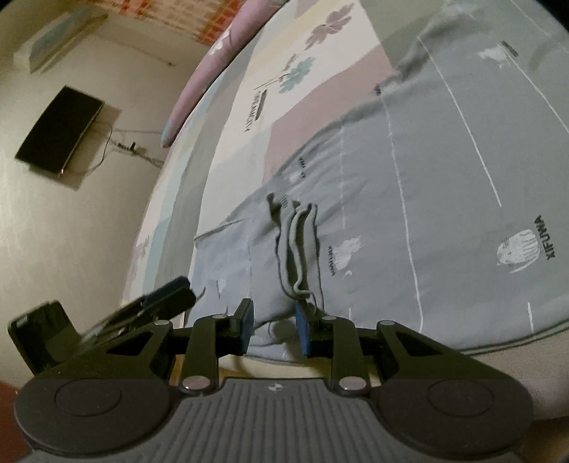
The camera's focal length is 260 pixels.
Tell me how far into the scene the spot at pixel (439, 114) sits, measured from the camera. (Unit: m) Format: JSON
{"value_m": 0.119}
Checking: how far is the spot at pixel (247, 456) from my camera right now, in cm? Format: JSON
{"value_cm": 3.5}
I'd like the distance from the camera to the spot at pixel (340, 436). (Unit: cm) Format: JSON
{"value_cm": 3.9}
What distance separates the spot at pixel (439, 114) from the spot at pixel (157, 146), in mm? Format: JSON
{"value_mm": 2106}
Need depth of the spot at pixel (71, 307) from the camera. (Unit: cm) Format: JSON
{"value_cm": 127.9}
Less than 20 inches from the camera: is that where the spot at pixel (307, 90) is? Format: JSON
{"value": true}
